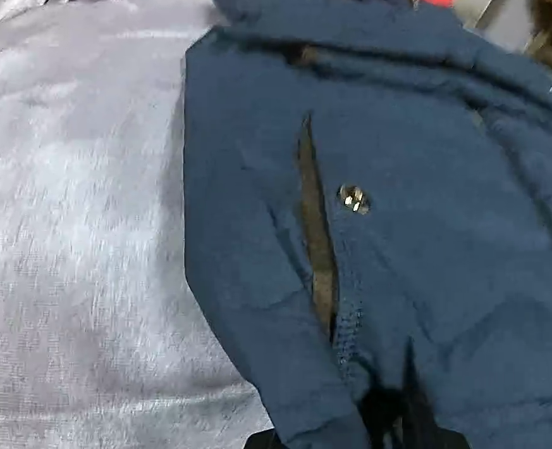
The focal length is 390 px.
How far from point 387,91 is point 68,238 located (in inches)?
9.00

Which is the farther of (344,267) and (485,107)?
(485,107)

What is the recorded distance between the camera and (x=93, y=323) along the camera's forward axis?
0.135m

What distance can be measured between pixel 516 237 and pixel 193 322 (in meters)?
0.171

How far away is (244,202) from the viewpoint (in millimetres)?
159

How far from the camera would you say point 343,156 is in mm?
194

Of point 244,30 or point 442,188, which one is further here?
point 244,30

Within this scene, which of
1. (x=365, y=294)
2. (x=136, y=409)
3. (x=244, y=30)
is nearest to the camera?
(x=136, y=409)

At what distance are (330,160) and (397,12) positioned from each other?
215mm

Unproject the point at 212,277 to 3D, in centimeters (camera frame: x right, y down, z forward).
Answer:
(-2.3, 1.8, 13.6)

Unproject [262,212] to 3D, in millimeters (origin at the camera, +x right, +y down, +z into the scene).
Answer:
(-6, -5, 154)

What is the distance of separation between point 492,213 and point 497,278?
0.158ft

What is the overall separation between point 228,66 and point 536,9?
1210mm

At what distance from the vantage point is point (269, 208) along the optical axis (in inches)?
6.22

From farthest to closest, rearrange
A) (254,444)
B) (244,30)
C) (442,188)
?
(244,30) → (442,188) → (254,444)

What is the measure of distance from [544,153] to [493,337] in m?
0.201

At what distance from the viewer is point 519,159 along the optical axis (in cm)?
24.4

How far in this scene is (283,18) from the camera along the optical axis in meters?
0.285

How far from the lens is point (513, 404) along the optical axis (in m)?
0.124

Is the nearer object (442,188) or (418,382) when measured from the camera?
(418,382)

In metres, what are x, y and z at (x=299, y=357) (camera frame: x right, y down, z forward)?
(0.007, 0.041, 0.114)

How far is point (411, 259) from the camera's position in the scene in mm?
156

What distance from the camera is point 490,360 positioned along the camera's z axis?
0.442ft
